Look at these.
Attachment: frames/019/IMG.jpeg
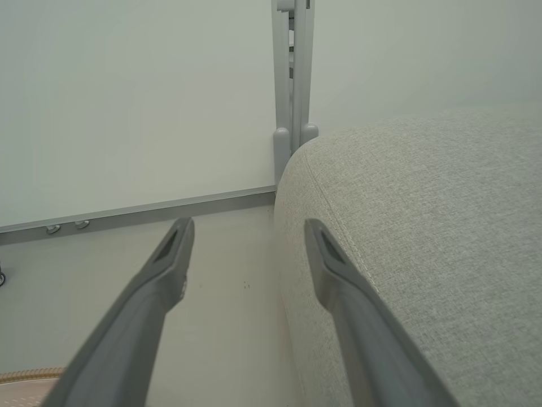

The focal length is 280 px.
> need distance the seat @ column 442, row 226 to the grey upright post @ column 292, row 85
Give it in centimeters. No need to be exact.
46
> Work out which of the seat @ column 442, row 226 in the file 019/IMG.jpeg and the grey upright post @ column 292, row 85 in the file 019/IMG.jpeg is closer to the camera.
seat
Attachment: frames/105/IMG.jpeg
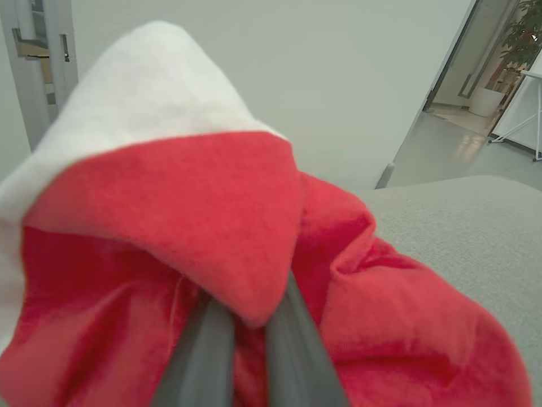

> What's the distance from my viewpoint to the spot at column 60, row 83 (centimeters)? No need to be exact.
35
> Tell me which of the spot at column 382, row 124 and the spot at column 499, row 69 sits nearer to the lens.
spot at column 382, row 124
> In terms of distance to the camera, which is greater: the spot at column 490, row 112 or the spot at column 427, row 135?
spot at column 490, row 112
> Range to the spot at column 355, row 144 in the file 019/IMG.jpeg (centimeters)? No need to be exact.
32
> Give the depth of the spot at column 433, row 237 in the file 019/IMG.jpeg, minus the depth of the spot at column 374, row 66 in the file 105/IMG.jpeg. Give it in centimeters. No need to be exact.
-46
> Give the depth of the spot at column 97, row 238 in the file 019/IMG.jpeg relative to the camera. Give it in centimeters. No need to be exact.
69
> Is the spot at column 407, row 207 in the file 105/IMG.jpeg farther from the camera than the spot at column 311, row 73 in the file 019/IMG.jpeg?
no
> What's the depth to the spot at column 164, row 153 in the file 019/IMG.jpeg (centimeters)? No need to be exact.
60
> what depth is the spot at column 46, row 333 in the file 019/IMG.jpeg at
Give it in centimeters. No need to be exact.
49
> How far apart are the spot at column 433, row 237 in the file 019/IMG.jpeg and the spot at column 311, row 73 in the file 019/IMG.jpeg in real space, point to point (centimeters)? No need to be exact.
46
